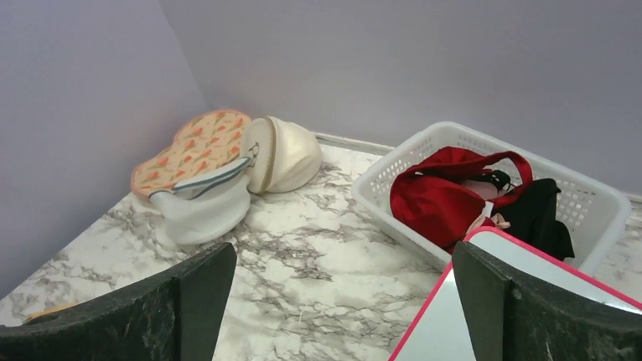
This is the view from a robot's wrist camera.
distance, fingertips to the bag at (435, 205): 390 millimetres
